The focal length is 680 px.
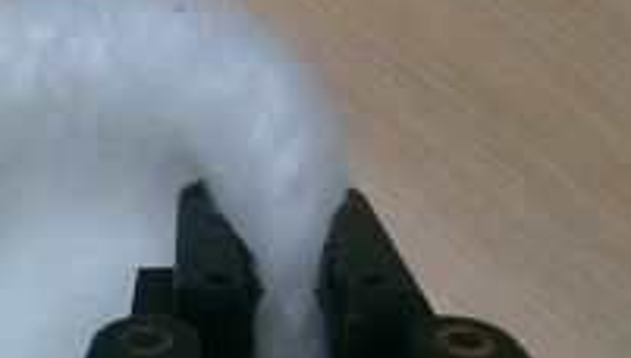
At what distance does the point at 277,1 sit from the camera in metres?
0.157

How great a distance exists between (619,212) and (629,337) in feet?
0.083

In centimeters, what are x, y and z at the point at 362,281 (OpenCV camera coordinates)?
(0.5, 1.2, 8.2)

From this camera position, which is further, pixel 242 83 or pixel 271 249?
pixel 242 83

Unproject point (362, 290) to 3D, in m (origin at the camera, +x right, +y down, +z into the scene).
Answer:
(0.005, 0.013, 0.080)

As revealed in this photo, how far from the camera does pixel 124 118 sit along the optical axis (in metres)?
0.119

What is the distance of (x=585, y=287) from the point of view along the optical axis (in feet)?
0.479

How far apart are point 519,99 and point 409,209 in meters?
0.034

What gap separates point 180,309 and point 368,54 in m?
0.092

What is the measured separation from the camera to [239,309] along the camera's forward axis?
0.079 metres

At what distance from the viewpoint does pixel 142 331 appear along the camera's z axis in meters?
0.071

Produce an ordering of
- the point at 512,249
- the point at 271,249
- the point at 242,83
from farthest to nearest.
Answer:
the point at 512,249 → the point at 242,83 → the point at 271,249

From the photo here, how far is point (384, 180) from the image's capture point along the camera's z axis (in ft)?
0.487

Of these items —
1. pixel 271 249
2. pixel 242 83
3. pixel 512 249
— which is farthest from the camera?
pixel 512 249

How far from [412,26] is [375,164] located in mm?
33

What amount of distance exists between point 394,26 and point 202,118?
0.061m

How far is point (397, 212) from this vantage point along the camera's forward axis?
14.7 centimetres

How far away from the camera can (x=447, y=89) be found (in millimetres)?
154

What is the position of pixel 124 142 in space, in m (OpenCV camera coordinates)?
(-0.035, -0.007, 0.122)

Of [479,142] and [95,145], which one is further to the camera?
[479,142]

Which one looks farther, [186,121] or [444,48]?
[444,48]

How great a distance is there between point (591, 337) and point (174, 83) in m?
0.095

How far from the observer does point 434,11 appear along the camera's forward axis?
0.159 m
